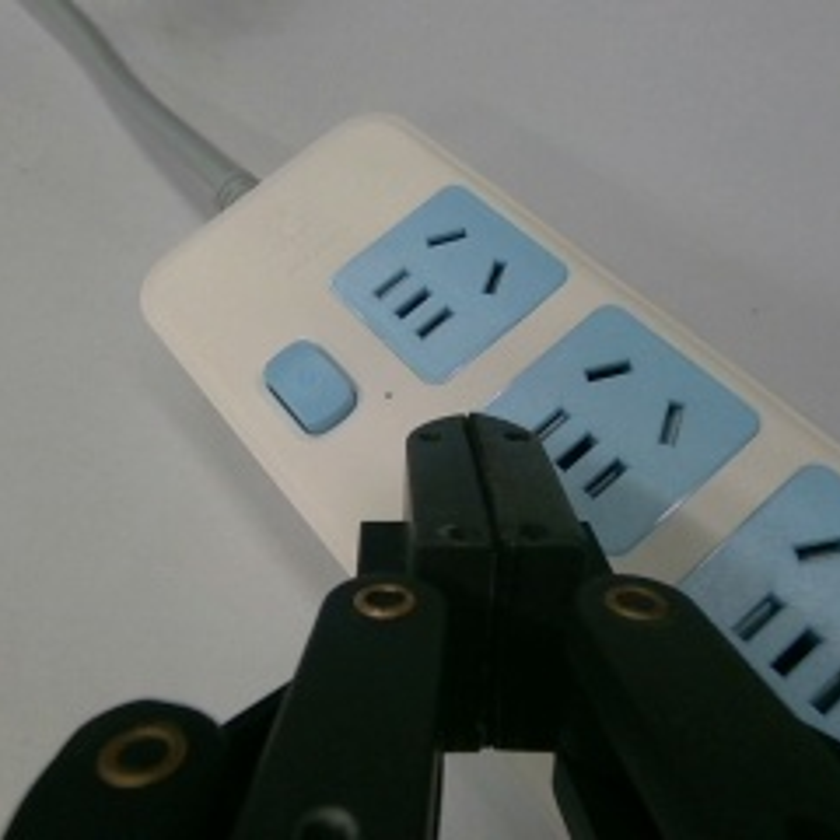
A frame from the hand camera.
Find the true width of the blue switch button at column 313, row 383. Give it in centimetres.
It measures about 1.3 cm.

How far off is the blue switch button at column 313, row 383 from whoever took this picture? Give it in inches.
Somewhere near 5.4 in.

